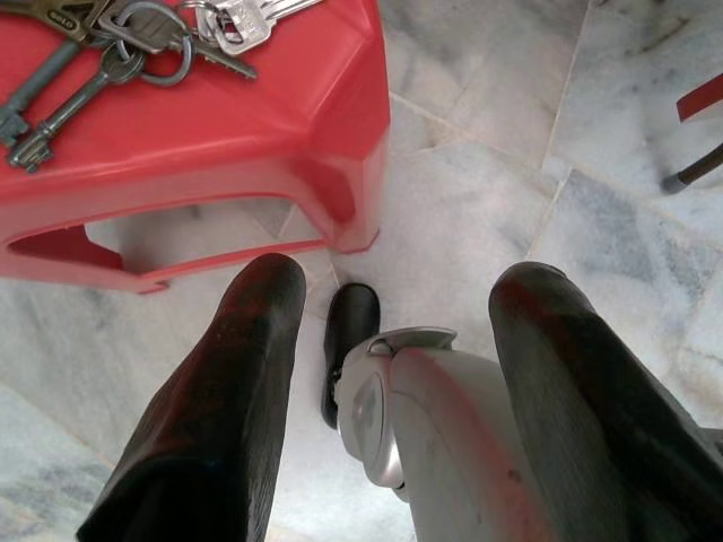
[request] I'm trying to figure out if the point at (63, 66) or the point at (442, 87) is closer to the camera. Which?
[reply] The point at (63, 66).
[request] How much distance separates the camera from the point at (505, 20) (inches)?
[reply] Around 25.2 inches.
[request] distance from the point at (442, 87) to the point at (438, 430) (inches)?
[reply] Around 21.9 inches.
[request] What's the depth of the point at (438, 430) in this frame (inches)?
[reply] Around 7.2 inches.
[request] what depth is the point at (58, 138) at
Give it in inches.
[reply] Around 6.9 inches.
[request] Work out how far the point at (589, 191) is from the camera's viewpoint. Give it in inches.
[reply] Around 25.7 inches.
